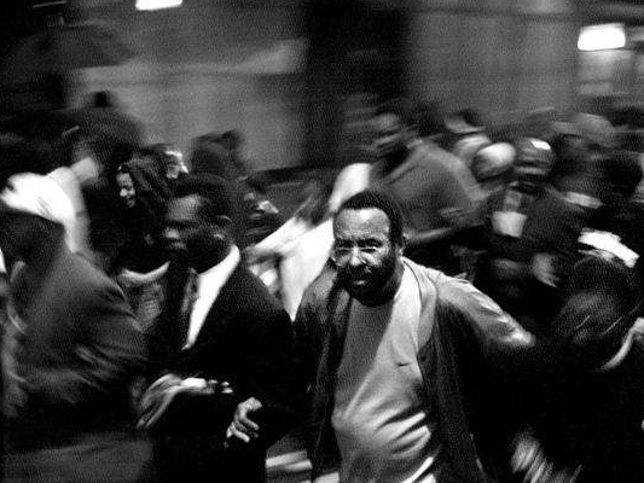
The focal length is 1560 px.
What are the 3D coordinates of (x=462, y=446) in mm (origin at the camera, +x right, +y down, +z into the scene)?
(412, 602, 4584)

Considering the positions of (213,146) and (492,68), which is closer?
(213,146)

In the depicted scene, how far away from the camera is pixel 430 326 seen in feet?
15.1

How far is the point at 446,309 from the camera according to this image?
183 inches

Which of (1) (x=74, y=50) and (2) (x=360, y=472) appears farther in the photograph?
(1) (x=74, y=50)

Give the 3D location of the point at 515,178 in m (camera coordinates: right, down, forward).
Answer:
(1.07, -0.35, 8.65)

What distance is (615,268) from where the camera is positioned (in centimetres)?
440

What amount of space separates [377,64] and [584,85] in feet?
16.1

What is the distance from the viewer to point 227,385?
4.74 meters

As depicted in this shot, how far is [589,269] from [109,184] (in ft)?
13.3

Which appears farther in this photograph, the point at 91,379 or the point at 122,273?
the point at 122,273

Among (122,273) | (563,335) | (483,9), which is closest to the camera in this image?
(563,335)

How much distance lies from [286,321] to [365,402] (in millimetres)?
364

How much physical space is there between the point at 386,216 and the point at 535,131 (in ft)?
44.2

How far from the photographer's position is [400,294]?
15.4 feet

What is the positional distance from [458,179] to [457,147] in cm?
387

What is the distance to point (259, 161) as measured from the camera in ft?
52.3

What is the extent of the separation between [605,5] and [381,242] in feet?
57.9

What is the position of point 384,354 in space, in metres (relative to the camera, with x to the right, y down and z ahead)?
(0.19, 0.34, 4.64)

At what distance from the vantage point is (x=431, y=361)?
4.58 m

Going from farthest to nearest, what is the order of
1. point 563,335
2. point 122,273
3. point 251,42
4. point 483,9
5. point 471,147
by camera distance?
point 483,9 → point 251,42 → point 471,147 → point 122,273 → point 563,335

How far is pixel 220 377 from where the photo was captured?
187 inches

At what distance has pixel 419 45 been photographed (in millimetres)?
18059
